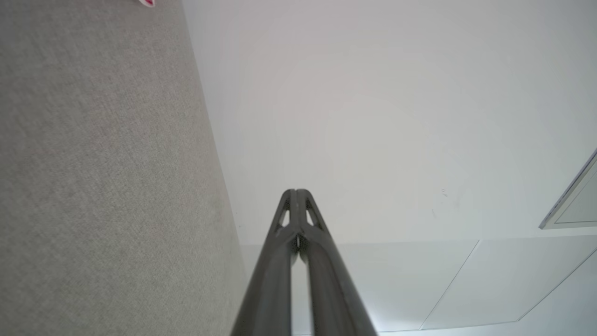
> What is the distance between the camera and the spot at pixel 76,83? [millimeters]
Approximately 143 millimeters.
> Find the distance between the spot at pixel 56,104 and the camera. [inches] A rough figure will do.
Around 5 inches.
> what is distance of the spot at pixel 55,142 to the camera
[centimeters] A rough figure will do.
It's about 13 centimeters away.
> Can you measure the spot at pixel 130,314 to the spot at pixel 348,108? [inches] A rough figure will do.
Best guess: 20 inches.
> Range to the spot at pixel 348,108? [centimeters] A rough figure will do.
It's roughly 53 centimeters from the lens.
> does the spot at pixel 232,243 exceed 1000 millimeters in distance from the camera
no
